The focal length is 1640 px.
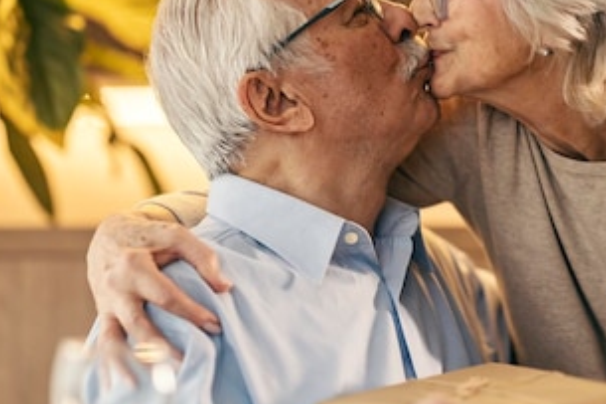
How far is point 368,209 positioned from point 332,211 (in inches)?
2.0

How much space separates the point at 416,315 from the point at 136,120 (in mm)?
2160

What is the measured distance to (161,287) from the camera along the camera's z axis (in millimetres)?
1659

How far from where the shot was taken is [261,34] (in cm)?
187

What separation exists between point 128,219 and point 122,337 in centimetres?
21

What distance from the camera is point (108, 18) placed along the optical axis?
3356mm

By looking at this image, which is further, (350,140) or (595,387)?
(350,140)

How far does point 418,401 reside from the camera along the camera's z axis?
1.49 m

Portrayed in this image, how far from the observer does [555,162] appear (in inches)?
79.2

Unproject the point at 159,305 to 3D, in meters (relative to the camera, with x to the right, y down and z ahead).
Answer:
(-0.14, 0.10, 1.66)

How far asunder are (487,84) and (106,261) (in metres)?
0.51

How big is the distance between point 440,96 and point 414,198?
7.2 inches

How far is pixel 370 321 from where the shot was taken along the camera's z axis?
6.05 ft

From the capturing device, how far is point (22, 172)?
322 centimetres

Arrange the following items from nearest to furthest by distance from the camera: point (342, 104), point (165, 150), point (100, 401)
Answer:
point (100, 401) < point (342, 104) < point (165, 150)

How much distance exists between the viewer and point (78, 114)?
12.5ft

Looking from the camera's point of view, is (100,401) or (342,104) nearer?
(100,401)

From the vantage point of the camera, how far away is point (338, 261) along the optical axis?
1.88 metres

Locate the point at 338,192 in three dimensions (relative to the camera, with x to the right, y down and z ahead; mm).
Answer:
(41, -11, 1908)

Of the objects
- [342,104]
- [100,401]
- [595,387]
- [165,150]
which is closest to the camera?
[100,401]

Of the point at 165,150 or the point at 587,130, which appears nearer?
the point at 587,130

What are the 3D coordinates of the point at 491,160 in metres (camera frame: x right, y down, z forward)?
(0.24, -0.05, 2.07)

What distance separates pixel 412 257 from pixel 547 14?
1.13 ft
